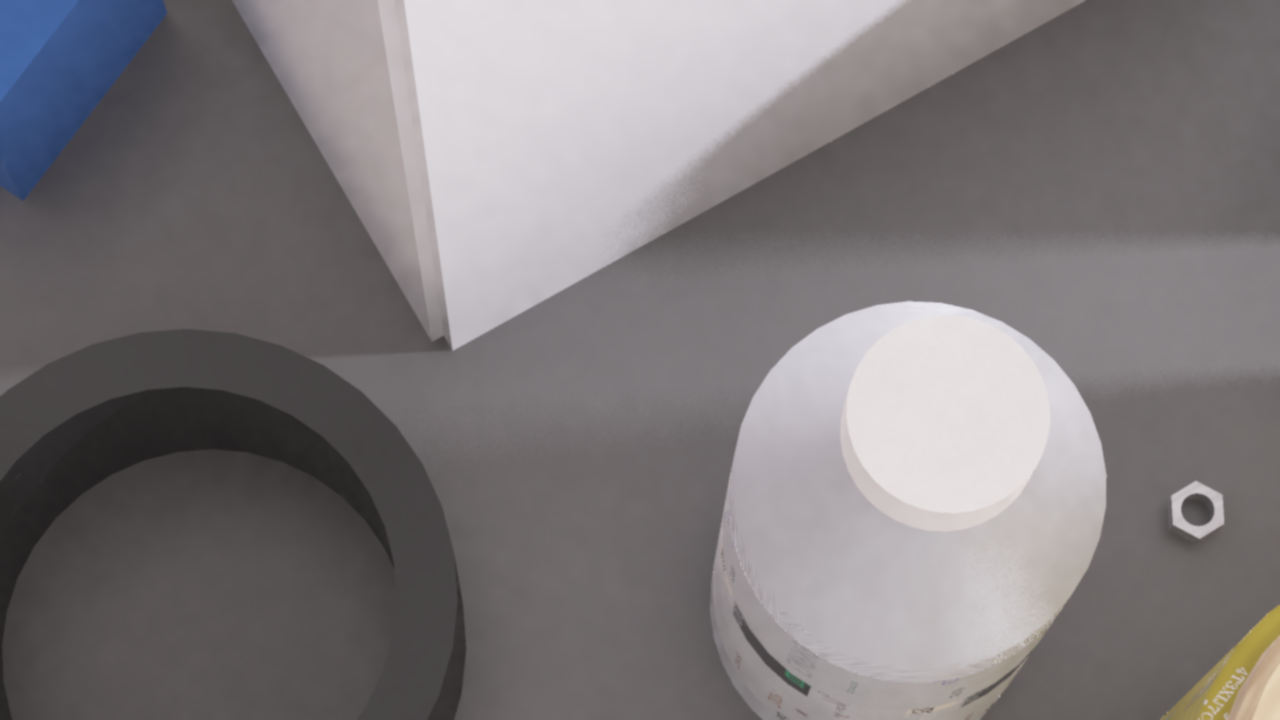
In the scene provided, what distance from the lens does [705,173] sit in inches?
25.88

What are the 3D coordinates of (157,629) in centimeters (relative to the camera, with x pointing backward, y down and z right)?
(-65.9, 5.0, -9.0)

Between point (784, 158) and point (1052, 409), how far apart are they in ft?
0.47

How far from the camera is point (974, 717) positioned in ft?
2.10

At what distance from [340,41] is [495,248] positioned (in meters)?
0.08

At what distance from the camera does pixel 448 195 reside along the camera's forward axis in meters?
0.58

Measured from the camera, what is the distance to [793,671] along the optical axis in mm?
594

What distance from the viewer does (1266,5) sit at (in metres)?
0.69

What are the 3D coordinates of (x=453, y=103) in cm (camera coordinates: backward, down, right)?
(-54.2, -3.9, -2.9)

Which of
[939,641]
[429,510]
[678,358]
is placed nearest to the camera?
[939,641]

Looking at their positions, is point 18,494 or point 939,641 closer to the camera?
point 939,641

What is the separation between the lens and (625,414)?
0.67 meters

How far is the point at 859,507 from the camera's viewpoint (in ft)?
1.75

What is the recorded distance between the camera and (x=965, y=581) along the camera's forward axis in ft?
1.77

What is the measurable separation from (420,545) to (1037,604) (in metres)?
0.12

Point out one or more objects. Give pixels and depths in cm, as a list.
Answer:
- bottle (902,518): 52.4 cm

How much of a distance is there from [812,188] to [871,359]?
0.17 metres

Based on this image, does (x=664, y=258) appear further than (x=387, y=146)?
Yes
